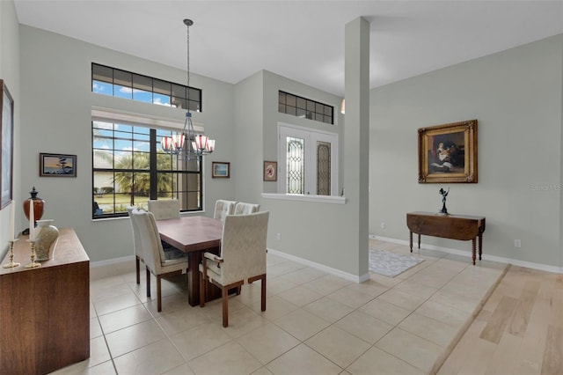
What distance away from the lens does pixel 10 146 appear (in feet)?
8.55

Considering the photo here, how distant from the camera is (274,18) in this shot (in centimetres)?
328

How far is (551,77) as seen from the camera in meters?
3.66

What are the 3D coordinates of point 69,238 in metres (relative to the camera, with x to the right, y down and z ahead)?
(-2.11, 0.51, 2.70)

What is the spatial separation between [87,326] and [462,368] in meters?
2.62

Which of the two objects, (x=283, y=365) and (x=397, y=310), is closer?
(x=283, y=365)

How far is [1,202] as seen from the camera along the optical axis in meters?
2.03

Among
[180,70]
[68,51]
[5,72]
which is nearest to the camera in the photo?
[5,72]

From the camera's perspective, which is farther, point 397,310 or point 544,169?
point 544,169

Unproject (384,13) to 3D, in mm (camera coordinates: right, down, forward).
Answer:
(1215, -2043, 3201)

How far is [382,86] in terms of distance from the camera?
5.50 meters

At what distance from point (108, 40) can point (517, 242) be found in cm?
646

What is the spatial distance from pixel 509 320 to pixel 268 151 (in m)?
3.82

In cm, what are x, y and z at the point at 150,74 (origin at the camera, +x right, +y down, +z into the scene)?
(-212, -183, 441)

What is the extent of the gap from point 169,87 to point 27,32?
1798mm

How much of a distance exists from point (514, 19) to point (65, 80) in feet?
18.8

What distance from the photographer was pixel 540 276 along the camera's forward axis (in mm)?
3479

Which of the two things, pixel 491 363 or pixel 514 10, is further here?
pixel 514 10

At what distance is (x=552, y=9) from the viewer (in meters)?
3.05

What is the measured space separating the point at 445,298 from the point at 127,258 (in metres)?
4.31

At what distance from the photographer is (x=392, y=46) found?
395 cm

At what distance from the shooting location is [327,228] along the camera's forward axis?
3.73 m

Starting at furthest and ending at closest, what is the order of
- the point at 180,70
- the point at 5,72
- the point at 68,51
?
1. the point at 180,70
2. the point at 68,51
3. the point at 5,72
